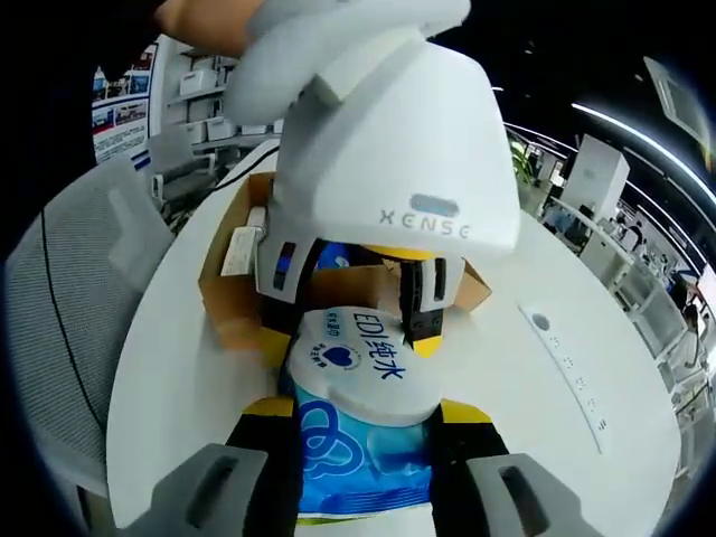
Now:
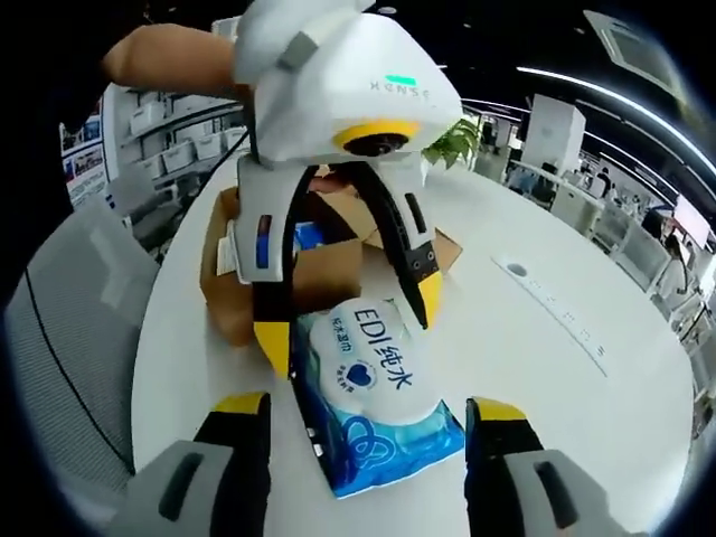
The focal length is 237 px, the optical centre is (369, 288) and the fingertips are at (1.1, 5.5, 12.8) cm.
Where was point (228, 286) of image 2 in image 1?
[232, 290]
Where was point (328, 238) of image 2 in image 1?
[352, 256]
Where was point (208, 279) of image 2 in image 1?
[209, 279]
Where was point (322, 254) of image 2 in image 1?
[340, 275]
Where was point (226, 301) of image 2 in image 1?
[226, 306]
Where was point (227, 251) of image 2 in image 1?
[243, 243]
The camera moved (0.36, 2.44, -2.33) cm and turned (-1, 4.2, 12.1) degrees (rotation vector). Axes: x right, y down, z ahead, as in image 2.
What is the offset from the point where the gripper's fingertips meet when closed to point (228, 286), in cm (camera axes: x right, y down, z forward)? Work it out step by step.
Match in image 1: (232, 290)
Lens distortion: too large to triangulate
Estimated depth ≈ 17.3 cm
Right of the camera ≈ -11.7 cm
Down from the camera ≈ -0.2 cm
Offset = (right, down, depth) - fingertips = (-11.7, -0.2, 17.3) - (1.1, 5.5, 12.8) = (-12.8, -5.7, 4.5) cm
Between the fingers? no
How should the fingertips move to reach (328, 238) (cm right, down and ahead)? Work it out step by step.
Match in image 1: (352, 256)
Lens distortion: too large to triangulate
Estimated depth ≈ 28.5 cm
Right of the camera ≈ -5.1 cm
Down from the camera ≈ -6.3 cm
Offset = (right, down, depth) - fingertips = (-5.1, -6.3, 28.5) - (1.1, 5.5, 12.8) = (-6.2, -11.8, 15.7) cm
Between the fingers? no
